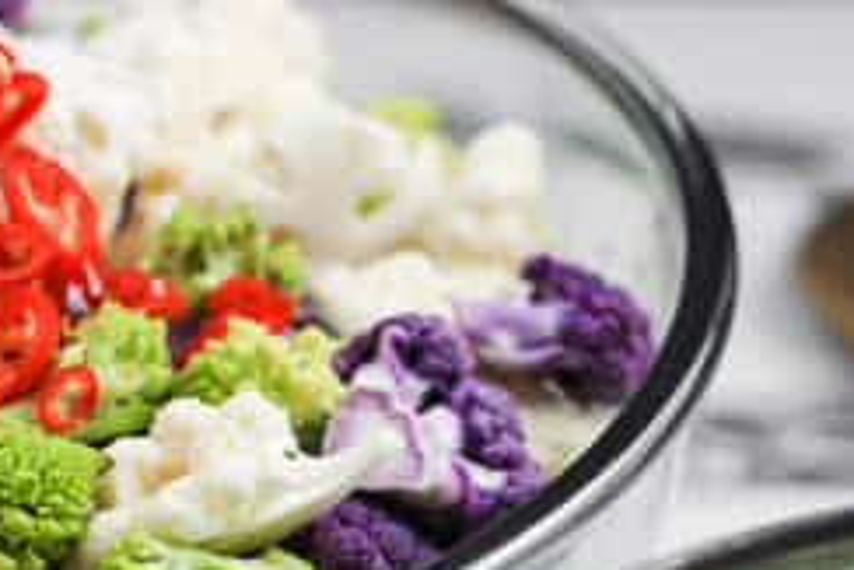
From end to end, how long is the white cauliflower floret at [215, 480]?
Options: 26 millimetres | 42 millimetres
42 millimetres

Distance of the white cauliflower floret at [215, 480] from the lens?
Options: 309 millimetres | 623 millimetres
623 millimetres

